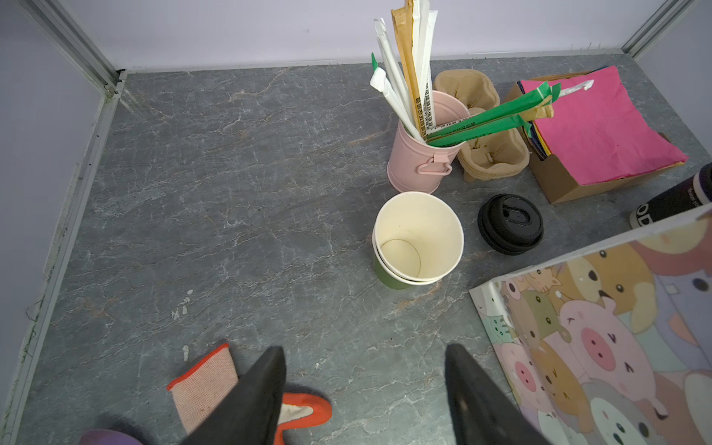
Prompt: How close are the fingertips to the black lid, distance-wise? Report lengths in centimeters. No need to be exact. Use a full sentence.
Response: The gap from the gripper tips to the black lid is around 35 centimeters.

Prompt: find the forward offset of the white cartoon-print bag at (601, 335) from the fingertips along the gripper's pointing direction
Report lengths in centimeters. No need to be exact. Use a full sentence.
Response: Depth-wise, along the approach, the white cartoon-print bag lies in front of the fingers by 7 centimeters.

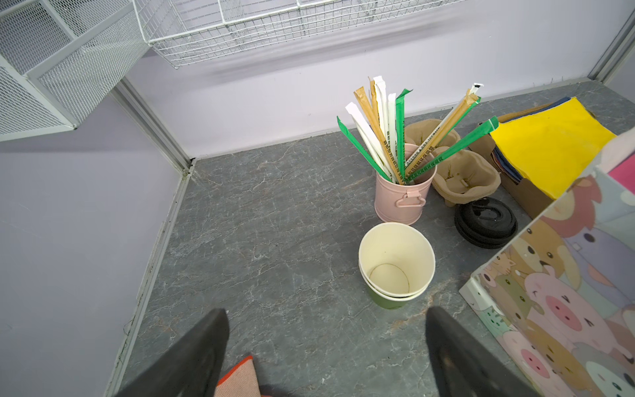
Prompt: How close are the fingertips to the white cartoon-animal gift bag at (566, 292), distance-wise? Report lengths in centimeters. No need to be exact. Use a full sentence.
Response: The gap from the gripper tips to the white cartoon-animal gift bag at (566, 292) is around 23 centimeters.

